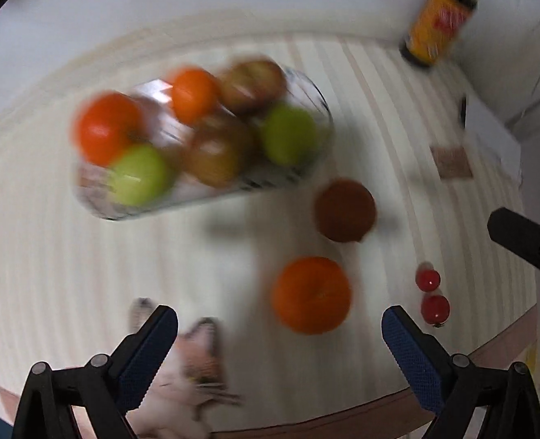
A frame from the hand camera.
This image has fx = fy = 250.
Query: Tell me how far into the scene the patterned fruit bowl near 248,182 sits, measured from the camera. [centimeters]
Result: ~22.1 cm.
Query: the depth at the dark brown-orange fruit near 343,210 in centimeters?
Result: ~18.8 cm.
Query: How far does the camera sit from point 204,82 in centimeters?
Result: ~19.4 cm.
